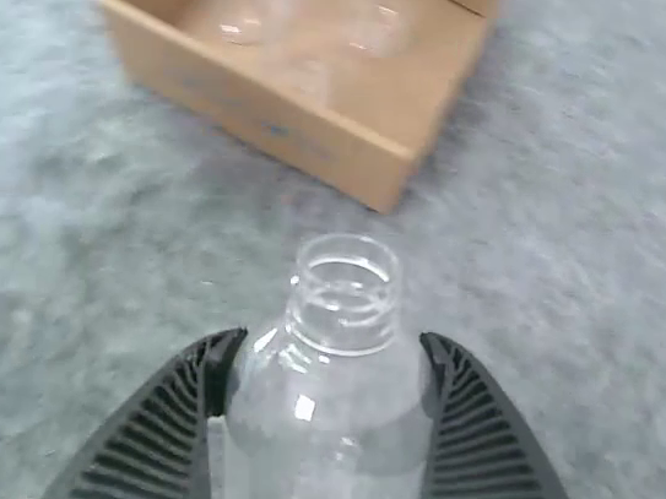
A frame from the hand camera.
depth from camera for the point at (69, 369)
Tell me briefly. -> Somewhere near 23.5 cm.
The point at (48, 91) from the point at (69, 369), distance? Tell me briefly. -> Approximately 14.9 cm.
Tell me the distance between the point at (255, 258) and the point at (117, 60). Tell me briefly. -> Somewhere around 13.8 cm.
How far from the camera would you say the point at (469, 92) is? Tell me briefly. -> Estimated at 31.0 cm.
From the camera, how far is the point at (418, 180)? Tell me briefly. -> Maybe 28.4 cm.
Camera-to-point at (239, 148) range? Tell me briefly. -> Looks like 28.5 cm.
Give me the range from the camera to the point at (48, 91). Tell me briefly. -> Approximately 29.0 cm.
